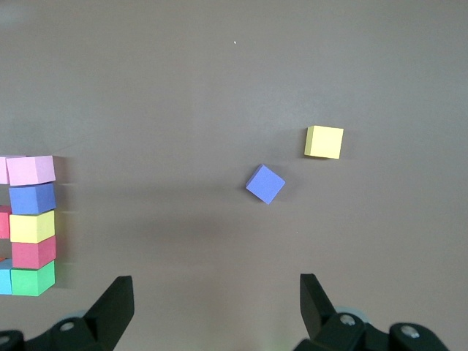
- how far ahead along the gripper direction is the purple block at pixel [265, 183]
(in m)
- 0.429m.
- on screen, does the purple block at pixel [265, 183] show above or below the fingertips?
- Above.
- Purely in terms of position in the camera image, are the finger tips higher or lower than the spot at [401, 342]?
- Higher.
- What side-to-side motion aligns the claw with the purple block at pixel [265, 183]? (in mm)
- 77mm to the right.
